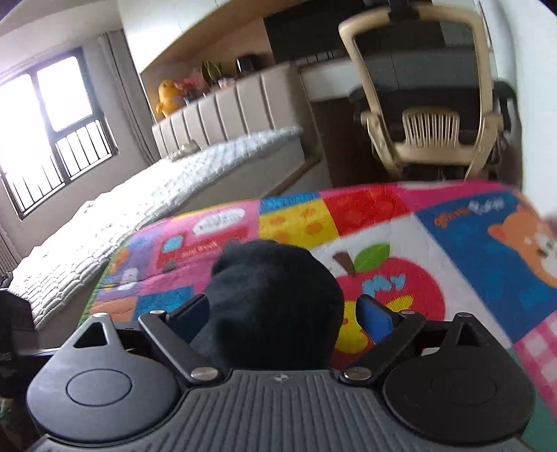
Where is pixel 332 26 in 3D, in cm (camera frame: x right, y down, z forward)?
(28.2, -117.6, 109.0)

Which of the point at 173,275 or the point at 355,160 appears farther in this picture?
the point at 355,160

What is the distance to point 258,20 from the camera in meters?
1.366

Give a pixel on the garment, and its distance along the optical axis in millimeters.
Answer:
[275,306], 122 millimeters

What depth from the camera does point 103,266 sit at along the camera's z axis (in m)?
0.533

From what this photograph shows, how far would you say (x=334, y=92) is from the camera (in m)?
1.047

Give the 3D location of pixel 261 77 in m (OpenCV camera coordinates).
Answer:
(-0.097, -0.782, 1.117)

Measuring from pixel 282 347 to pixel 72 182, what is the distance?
9.346ft

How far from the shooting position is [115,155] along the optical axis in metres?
2.282

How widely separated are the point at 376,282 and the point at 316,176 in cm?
110.3

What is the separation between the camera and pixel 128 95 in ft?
7.018

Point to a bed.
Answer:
(139,205)

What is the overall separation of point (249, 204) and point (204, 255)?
120 mm

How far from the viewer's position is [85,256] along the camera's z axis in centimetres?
59.6

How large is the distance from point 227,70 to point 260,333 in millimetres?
2132

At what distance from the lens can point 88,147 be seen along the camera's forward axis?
203.6cm

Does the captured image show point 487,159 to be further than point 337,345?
Yes

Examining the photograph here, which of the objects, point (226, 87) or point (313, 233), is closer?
point (313, 233)

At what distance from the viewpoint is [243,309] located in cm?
12.1

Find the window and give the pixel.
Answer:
(52, 132)
